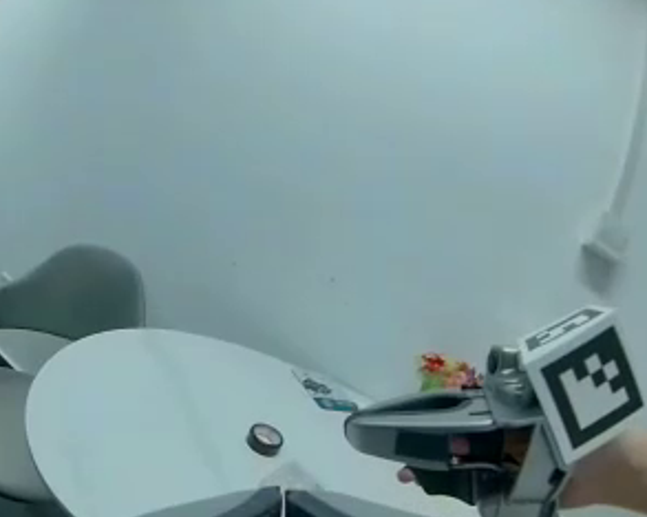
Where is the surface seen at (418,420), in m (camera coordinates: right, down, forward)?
(0.063, 0.100, 0.193)

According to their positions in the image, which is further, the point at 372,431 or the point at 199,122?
the point at 199,122

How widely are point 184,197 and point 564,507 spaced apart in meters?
0.943

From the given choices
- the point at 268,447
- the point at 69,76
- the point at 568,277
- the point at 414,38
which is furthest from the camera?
the point at 69,76

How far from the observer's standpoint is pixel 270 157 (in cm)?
82.4

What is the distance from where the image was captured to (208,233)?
2.758ft

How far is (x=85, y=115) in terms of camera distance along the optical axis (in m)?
0.971

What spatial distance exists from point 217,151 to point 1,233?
1078 millimetres

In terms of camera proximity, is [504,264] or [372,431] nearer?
[372,431]

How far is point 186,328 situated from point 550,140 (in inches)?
39.96

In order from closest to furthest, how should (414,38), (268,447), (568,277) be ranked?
(268,447) < (568,277) < (414,38)

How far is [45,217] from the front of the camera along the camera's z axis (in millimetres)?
980

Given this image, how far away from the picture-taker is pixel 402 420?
195 millimetres

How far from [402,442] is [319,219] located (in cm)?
64.0

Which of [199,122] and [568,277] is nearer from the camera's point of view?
[568,277]

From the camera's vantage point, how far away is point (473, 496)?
0.185 metres

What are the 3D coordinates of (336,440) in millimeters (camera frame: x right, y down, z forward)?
(28, 299, 499)

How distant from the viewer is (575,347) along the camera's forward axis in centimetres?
15.9

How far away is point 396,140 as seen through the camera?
0.774m

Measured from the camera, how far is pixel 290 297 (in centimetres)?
79.1

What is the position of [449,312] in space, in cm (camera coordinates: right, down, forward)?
(28.2, 11.4, 72.6)

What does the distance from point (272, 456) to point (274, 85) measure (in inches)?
33.27

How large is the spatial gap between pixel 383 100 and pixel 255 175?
0.356 m
